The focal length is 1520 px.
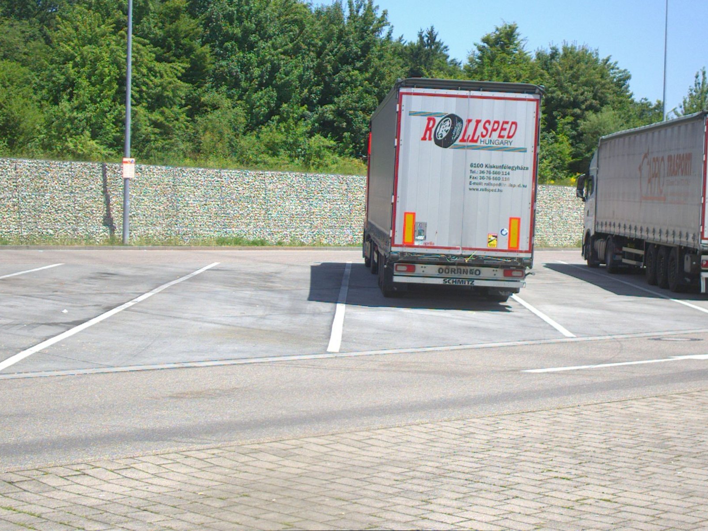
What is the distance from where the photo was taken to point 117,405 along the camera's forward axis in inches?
506

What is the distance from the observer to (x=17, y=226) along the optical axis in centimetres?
4572

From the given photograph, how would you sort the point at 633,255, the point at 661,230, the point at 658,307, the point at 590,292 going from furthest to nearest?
the point at 633,255 → the point at 661,230 → the point at 590,292 → the point at 658,307

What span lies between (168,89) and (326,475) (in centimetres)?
4550

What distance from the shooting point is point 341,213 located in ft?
181

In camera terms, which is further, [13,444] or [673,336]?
[673,336]

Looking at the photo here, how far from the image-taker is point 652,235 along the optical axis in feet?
127

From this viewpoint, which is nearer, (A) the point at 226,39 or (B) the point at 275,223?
(B) the point at 275,223

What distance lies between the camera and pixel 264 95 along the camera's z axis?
56.5 metres

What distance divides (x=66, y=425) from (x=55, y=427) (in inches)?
9.3

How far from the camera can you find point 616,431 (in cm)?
1065

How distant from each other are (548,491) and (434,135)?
1857 cm

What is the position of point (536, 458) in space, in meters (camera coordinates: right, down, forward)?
(1.14, 1.19, 9.44)

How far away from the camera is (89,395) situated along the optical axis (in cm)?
1368

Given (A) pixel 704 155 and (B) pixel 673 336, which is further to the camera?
(A) pixel 704 155

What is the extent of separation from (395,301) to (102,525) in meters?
21.1

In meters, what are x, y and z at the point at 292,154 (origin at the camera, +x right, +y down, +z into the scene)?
(-2.31, -4.13, 56.87)

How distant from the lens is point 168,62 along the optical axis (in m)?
53.9

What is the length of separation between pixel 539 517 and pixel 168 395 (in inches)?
262

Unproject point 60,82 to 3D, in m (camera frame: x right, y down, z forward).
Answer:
(-10.05, -6.22, 52.04)

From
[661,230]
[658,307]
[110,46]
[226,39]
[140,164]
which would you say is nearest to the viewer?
[658,307]

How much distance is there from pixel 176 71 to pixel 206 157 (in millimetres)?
3214

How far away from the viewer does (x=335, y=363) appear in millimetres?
17594
